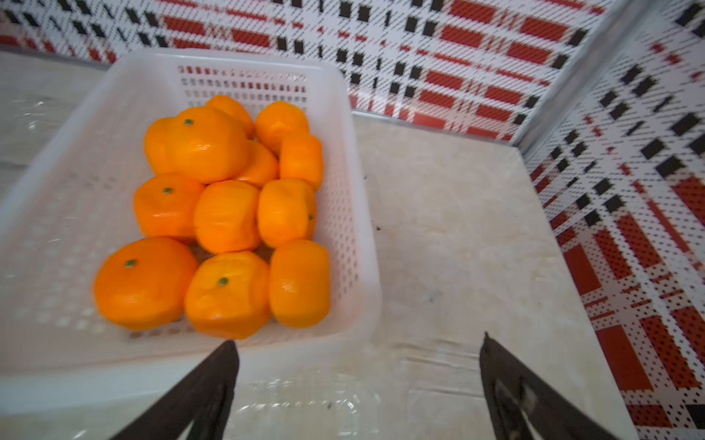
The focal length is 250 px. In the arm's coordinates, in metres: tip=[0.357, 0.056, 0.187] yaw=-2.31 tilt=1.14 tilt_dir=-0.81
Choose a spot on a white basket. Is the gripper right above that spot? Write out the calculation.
White basket: at (89, 214)
Spot straight below the gripper: (325, 399)
Error right in the picture: about -0.238 m
Error up in the picture: about 0.125 m
Picture right, in the arm's axes = (cos(yaw), sin(yaw)) = (cos(-2.31), sin(-2.31)) = (-0.674, -0.739)
Picture up, in the arm's axes = (-sin(yaw), cos(yaw)) = (0.739, -0.674)
Move = error right * picture right + error up * picture up = -0.238 * (-0.674, -0.739) + 0.125 * (0.739, -0.674) = (0.253, 0.092) m
New position = tip + move = (0.357, 0.056) + (0.253, 0.092) = (0.610, 0.148) m
Distance to move = sqrt(0.253^2 + 0.092^2) = 0.269 m
Lined up (within 0.02 m)? 0.269 >= 0.02, so no
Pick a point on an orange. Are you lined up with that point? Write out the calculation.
Orange: at (145, 275)
Spot straight below the gripper: (325, 399)
Error right in the picture: about -0.158 m
Error up in the picture: about 0.069 m
Picture right, in the arm's axes = (cos(yaw), sin(yaw)) = (cos(-2.31), sin(-2.31)) = (-0.674, -0.739)
Picture up, in the arm's axes = (-sin(yaw), cos(yaw)) = (0.739, -0.674)
Move = error right * picture right + error up * picture up = -0.158 * (-0.674, -0.739) + 0.069 * (0.739, -0.674) = (0.157, 0.070) m
New position = tip + move = (0.357, 0.056) + (0.157, 0.070) = (0.514, 0.126) m
Distance to move = sqrt(0.157^2 + 0.070^2) = 0.172 m
Lined up (within 0.02 m)? 0.172 >= 0.02, so no
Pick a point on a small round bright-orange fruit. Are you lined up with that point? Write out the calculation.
Small round bright-orange fruit: at (224, 99)
Spot straight below the gripper: (325, 399)
Error right in the picture: about -0.162 m
Error up in the picture: about 0.288 m
Picture right, in the arm's axes = (cos(yaw), sin(yaw)) = (cos(-2.31), sin(-2.31)) = (-0.674, -0.739)
Picture up, in the arm's axes = (-sin(yaw), cos(yaw)) = (0.739, -0.674)
Move = error right * picture right + error up * picture up = -0.162 * (-0.674, -0.739) + 0.288 * (0.739, -0.674) = (0.322, -0.074) m
New position = tip + move = (0.357, 0.056) + (0.322, -0.074) = (0.679, -0.018) m
Distance to move = sqrt(0.322^2 + (-0.074)^2) = 0.330 m
Lined up (within 0.02 m)? 0.330 >= 0.02, so no
